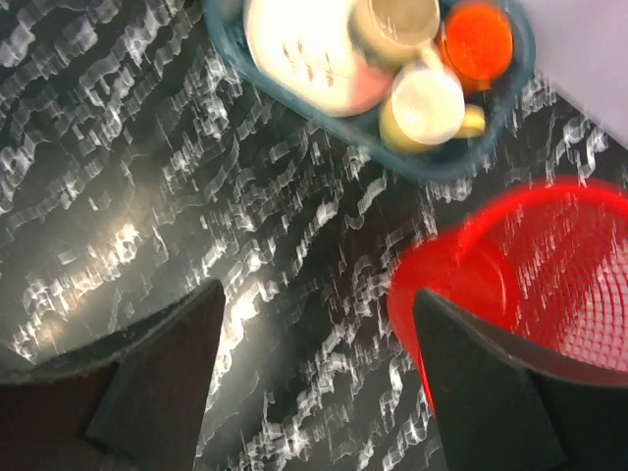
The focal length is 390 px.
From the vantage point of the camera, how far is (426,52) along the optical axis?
0.43m

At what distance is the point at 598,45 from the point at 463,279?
12.72 inches

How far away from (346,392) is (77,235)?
398mm

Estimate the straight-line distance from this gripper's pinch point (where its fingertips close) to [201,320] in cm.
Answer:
4.6

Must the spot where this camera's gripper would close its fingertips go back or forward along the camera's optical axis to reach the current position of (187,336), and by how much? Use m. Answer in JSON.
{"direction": "back", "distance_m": 0.042}

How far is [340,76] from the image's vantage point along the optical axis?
49.5 centimetres

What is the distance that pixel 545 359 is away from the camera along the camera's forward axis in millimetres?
75

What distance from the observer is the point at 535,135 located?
21.37 inches

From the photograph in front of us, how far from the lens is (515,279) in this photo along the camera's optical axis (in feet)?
1.74

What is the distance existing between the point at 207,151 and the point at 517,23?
0.41 meters

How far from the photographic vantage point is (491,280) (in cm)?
52.8

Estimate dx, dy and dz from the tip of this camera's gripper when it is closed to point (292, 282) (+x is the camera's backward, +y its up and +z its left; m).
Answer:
(-0.353, -0.036, 0.031)

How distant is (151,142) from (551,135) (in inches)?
21.66

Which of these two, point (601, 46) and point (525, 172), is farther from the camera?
point (525, 172)

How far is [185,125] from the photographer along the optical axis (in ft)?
1.60

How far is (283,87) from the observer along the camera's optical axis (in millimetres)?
422

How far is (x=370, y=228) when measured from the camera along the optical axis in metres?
0.51

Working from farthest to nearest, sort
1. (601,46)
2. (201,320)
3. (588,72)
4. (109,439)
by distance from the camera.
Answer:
(588,72) > (601,46) > (201,320) > (109,439)

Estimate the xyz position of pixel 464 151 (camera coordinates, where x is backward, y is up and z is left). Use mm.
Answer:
(-465, 107, -178)

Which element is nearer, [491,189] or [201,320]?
[201,320]

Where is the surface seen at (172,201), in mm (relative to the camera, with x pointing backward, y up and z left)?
(-486, 48, 185)

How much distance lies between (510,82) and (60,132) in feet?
1.81

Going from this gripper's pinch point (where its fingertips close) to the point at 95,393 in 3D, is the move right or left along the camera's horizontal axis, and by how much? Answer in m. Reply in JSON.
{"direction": "left", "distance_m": 0.036}

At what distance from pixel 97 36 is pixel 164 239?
26.8 centimetres

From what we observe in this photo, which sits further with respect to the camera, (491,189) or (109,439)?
(491,189)

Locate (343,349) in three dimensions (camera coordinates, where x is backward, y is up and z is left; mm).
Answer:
(-508, -146, -34)

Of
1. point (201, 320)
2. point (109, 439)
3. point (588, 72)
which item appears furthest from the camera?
point (588, 72)
